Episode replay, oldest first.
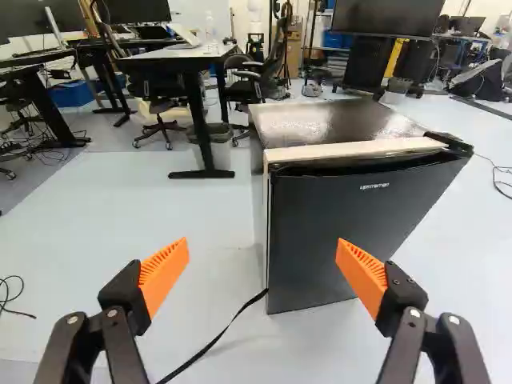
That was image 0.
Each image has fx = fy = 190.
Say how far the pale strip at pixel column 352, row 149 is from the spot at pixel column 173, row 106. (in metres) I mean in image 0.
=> 1.92
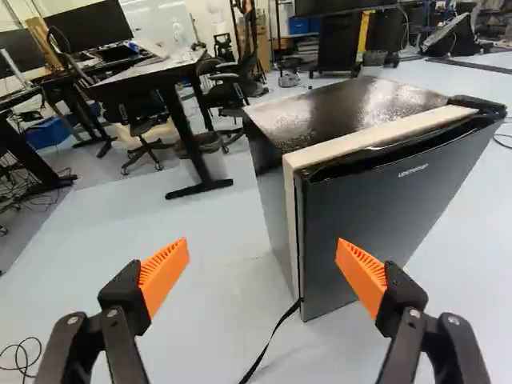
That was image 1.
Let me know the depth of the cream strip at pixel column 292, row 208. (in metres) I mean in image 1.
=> 0.41
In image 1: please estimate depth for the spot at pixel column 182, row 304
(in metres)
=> 0.94
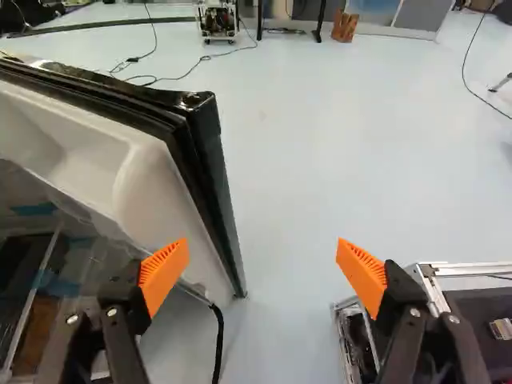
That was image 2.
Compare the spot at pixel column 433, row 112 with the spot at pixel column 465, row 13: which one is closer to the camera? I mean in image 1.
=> spot at pixel column 433, row 112
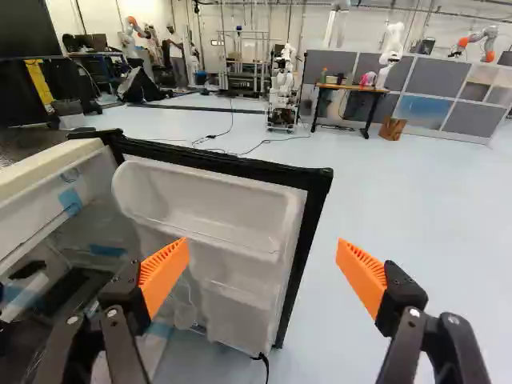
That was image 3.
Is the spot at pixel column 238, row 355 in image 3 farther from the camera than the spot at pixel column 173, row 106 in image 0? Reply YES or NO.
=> NO
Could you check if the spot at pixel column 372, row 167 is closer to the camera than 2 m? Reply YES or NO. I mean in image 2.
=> YES
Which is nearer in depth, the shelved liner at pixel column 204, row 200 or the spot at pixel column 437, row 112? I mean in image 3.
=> shelved liner at pixel column 204, row 200
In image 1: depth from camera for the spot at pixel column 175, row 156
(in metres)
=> 2.08
